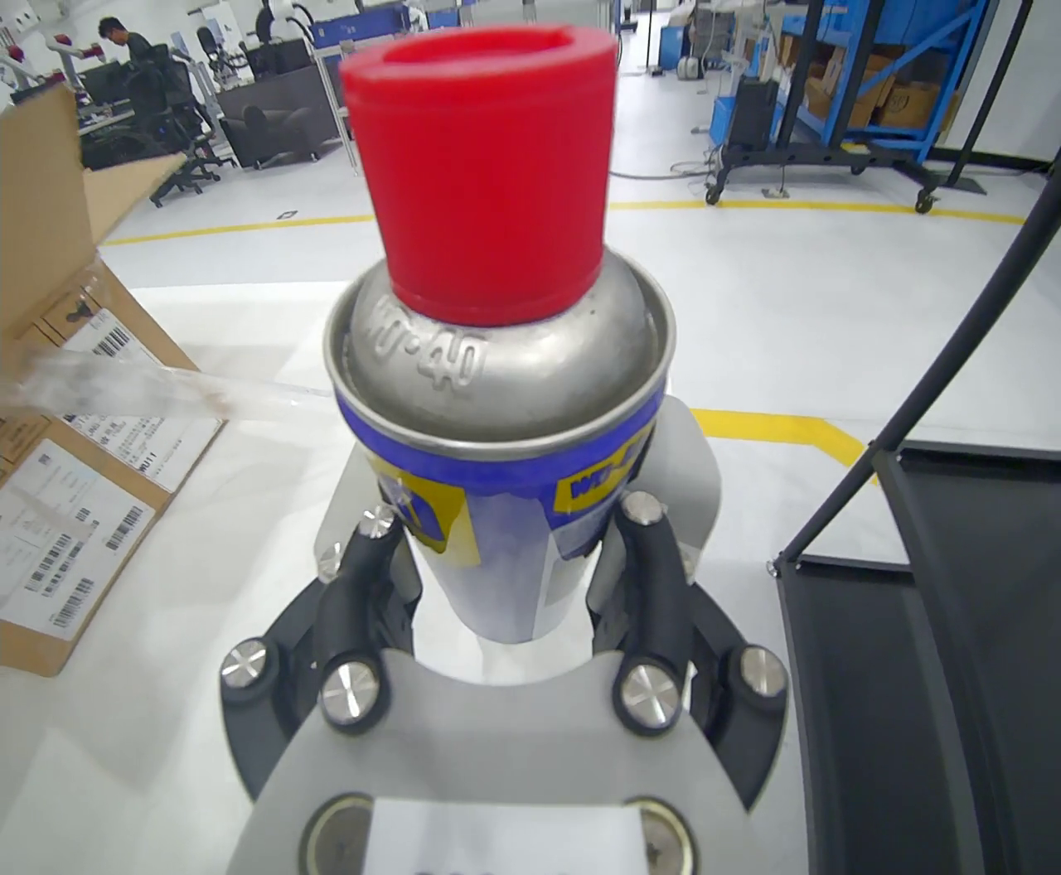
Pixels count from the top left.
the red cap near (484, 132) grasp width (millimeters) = 32
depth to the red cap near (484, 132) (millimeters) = 43
